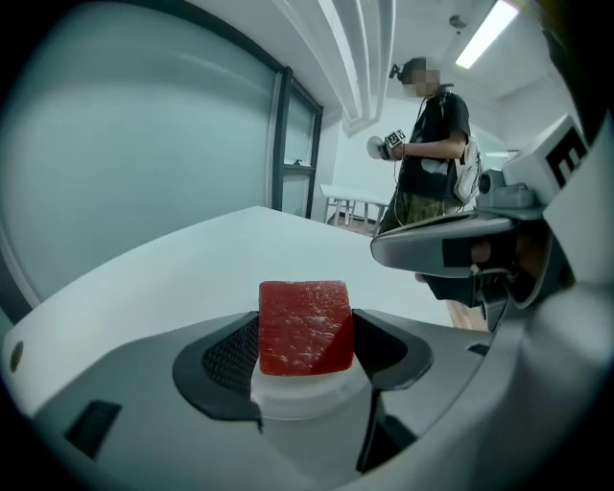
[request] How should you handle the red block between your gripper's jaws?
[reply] Hold it with gentle, steady pressure so that it is neither squashed nor dropped.
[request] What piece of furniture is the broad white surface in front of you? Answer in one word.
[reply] Table
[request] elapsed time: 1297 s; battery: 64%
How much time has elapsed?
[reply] 1297 seconds
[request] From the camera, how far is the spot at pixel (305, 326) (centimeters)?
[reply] 7.9
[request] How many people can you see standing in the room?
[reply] There is one person standing in the room.
